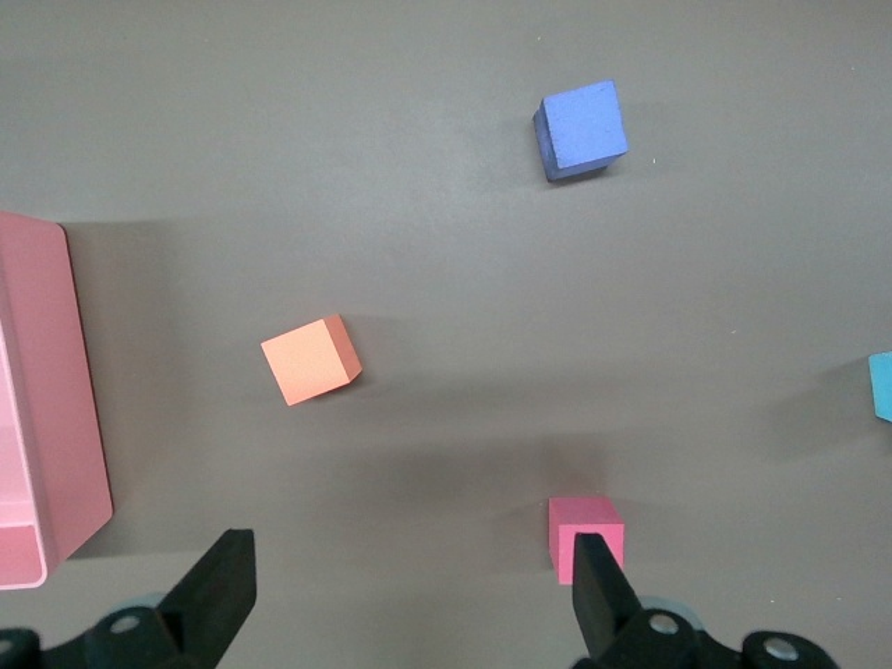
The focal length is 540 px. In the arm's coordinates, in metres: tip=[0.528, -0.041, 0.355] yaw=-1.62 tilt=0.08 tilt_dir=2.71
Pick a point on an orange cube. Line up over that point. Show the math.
Orange cube: at (314, 361)
Spot straight below the gripper: (451, 344)
Offset right in the picture: about -0.116 m
Offset up in the picture: about -0.003 m
Picture right, in the arm's axes = (cos(yaw), sin(yaw)) = (cos(-1.62), sin(-1.62)) = (-0.049, -0.999)
Picture up, in the arm's axes = (-sin(yaw), cos(yaw)) = (0.999, -0.049)
Move = offset right * picture right + offset up * picture up = -0.116 * (-0.049, -0.999) + (-0.003) * (0.999, -0.049) = (0.003, 0.116) m
New position = tip + move = (0.528, -0.041) + (0.003, 0.116) = (0.531, 0.075) m
Distance to move = sqrt(0.003^2 + 0.116^2) = 0.116 m
Already lined up (within 0.02 m)? 0.116 >= 0.02, so no
